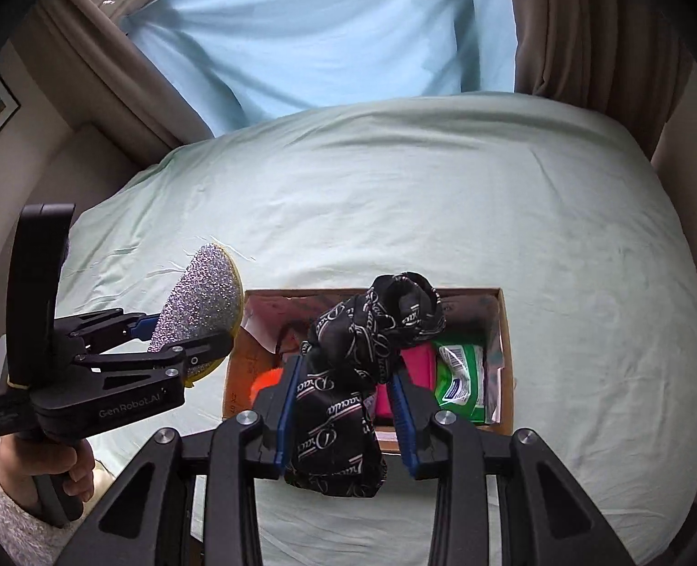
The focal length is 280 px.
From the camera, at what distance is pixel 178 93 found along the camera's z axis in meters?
0.76

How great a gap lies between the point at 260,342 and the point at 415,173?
38.9 centimetres

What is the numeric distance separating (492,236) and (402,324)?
36.4 cm

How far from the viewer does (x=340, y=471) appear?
0.07 m

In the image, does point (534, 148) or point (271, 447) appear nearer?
point (271, 447)

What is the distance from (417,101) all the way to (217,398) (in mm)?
699

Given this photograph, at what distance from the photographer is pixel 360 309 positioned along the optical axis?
0.10 metres

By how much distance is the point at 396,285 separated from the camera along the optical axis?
0.321ft

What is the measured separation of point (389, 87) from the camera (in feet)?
2.50

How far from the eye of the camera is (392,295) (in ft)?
0.32

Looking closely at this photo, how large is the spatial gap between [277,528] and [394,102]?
82.2 cm

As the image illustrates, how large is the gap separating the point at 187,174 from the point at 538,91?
3.438 feet

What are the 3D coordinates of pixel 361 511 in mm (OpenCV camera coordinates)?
(18, 279, 260)

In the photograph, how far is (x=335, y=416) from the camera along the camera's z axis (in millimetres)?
81

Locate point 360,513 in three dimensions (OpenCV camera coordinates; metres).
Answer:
(0.016, 0.282, 0.259)

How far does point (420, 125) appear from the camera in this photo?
0.52 metres

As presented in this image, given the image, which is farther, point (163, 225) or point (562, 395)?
point (163, 225)

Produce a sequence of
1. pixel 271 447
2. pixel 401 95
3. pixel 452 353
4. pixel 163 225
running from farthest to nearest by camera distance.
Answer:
1. pixel 401 95
2. pixel 163 225
3. pixel 452 353
4. pixel 271 447

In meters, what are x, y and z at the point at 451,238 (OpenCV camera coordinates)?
(0.155, -0.068, 0.401)

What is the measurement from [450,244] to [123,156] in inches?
50.76

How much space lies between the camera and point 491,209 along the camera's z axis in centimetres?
40.4

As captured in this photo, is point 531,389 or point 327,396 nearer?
point 327,396

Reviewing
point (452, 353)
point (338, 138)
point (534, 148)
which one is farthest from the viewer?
point (338, 138)
